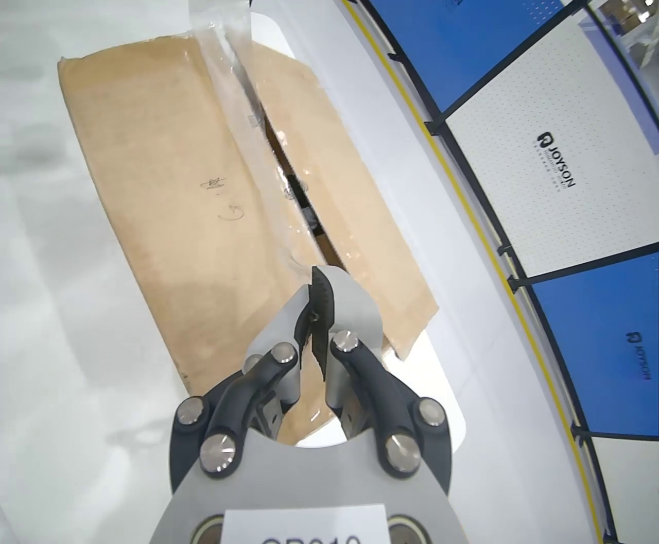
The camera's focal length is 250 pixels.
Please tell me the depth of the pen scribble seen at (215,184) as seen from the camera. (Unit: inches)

7.1

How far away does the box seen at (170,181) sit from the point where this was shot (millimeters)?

169

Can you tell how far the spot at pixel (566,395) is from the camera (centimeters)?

195.0

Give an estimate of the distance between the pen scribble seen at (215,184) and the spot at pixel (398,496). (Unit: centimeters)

19.5

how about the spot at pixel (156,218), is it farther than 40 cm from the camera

No

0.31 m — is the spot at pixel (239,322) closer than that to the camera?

Yes

